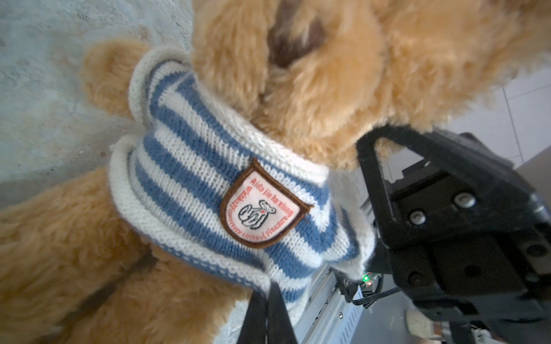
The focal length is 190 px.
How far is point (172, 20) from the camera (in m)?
0.214
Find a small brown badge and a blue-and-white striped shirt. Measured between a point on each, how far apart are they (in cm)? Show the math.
Small brown badge: at (261, 209), depth ≈ 8.1 cm
Blue-and-white striped shirt: at (175, 171), depth ≈ 8.2 cm
Gap across the image ≈ 4.0 cm
Depth gap = 8.2 - 8.1 = 0.1 cm
Total distance = sqrt(gap across the image^2 + depth gap^2) = sqrt(4.0^2 + 0.1^2) = 4.0 cm
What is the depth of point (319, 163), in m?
0.085
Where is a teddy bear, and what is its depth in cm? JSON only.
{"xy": [297, 73], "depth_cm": 6.4}
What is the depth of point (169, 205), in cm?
8.4
